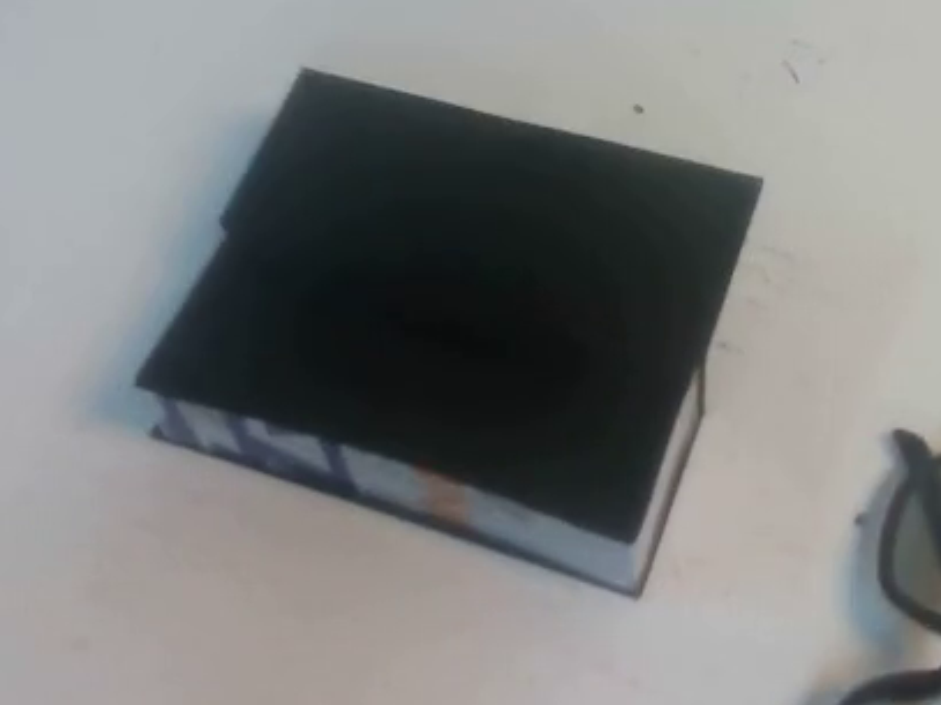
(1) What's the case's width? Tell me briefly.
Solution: The width across the case works out to 6.5 inches.
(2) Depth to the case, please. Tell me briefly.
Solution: From the viewpoint of this photo, the case is 16.9 inches away.
